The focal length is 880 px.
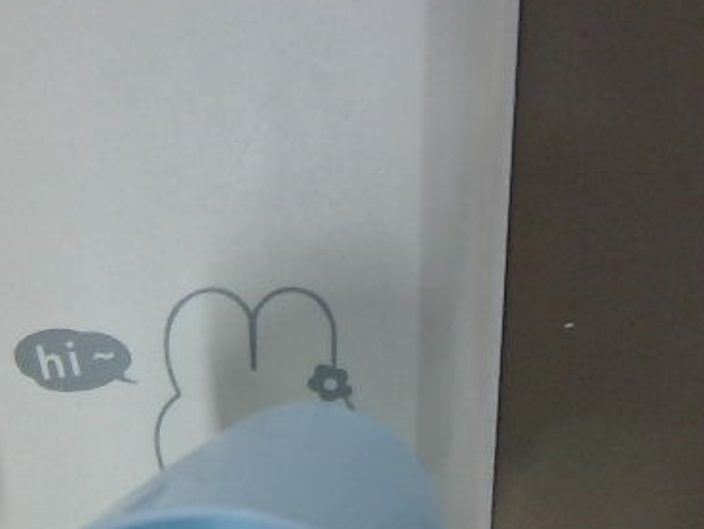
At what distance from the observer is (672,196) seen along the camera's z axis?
204 millimetres

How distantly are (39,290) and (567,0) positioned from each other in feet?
0.46

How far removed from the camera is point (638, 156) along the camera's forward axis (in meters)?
0.20

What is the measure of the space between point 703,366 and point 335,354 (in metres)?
0.09

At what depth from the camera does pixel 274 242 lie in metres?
0.21

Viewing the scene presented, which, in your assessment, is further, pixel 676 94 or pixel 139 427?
pixel 139 427

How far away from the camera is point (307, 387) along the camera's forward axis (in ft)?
0.71

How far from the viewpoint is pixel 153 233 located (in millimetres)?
211

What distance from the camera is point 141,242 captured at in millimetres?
212

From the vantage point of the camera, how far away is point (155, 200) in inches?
8.23

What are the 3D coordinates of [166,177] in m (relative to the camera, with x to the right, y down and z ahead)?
(-0.043, -0.020, 0.208)

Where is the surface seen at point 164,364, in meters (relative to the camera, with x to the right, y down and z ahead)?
(-0.046, 0.025, 0.219)

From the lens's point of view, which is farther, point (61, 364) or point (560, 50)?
point (61, 364)

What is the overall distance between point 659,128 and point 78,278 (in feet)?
0.46

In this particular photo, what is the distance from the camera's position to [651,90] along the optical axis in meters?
0.20

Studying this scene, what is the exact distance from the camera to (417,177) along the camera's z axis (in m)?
0.20

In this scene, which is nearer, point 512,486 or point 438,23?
point 438,23

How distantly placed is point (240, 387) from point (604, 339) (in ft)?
0.30

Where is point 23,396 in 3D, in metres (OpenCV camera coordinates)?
(-0.082, 0.033, 0.222)

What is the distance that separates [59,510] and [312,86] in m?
0.13

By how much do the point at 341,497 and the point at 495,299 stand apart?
7.9 centimetres
